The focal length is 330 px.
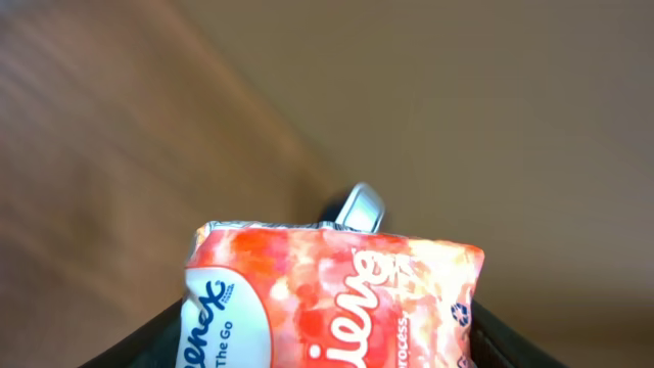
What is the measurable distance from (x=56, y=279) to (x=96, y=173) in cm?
11.4

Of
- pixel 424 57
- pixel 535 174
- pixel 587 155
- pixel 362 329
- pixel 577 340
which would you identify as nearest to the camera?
pixel 362 329

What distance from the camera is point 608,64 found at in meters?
0.421

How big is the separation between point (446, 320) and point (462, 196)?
24.51 inches

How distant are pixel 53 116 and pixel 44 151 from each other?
42mm

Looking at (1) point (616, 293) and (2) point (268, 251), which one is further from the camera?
(1) point (616, 293)

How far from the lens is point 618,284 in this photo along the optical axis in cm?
70.3

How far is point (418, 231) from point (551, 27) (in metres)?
0.466

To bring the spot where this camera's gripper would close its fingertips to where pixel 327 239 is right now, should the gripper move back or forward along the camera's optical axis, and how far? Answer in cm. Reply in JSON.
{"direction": "back", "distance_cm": 2.2}

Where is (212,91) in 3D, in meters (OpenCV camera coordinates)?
(-0.179, -0.145, 0.513)

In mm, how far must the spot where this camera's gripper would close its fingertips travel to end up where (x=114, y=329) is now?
337

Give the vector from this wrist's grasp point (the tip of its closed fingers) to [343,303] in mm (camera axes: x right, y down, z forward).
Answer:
(4, -10, -28)

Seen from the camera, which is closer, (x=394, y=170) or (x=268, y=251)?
(x=268, y=251)

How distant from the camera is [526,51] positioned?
436mm

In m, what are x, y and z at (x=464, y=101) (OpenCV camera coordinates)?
(0.211, -0.128, 0.508)

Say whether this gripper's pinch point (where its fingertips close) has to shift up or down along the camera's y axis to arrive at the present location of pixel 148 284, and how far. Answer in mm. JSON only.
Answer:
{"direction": "down", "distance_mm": 77}

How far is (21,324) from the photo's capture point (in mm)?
284

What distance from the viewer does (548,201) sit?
1.963 feet

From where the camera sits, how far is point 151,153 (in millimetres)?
413

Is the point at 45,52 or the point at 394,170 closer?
the point at 45,52

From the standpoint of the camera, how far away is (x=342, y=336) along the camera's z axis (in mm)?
65

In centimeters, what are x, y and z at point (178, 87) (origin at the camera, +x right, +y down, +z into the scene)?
(-21.3, -13.9, 47.0)

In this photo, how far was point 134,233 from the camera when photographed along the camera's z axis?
1.217 ft

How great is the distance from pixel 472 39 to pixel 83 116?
49.0 cm

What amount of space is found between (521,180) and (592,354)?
70.0 centimetres

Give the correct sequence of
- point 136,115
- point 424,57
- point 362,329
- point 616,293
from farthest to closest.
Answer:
point 616,293 → point 424,57 → point 136,115 → point 362,329

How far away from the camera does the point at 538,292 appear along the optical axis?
31.46 inches
